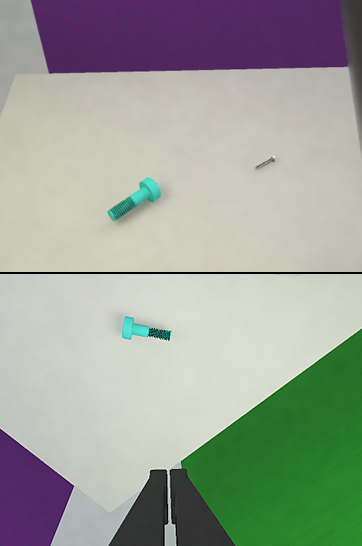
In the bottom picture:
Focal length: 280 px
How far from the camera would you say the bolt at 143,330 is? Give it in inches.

roughly 15.0 inches

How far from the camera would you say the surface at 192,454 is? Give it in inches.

roughly 43.0 inches

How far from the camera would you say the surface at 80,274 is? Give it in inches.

roughly 14.4 inches

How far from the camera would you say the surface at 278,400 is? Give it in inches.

roughly 38.5 inches

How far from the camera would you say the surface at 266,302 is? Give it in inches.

roughly 15.9 inches

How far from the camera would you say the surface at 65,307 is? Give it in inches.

roughly 15.0 inches

